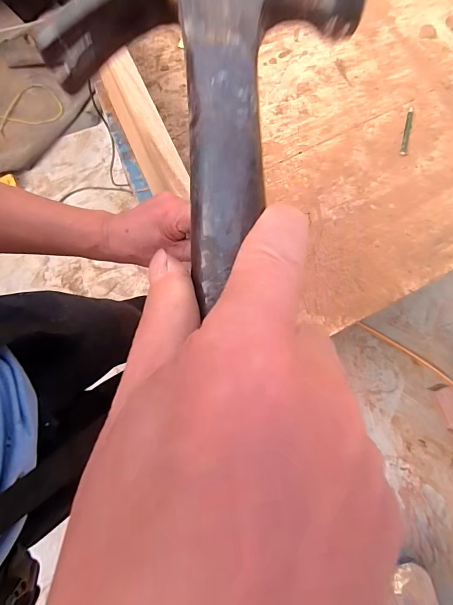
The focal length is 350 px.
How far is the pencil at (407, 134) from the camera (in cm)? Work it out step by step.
Edges: (411, 107), (403, 155)
Physical span across the view ≈ 8.1 cm
Apparent span = √((411 - 403)² + (155 - 107)²) = 49 px
Depth = focal length · physical span / apparent span = 350 · 8.1 / 49 = 57.9 cm
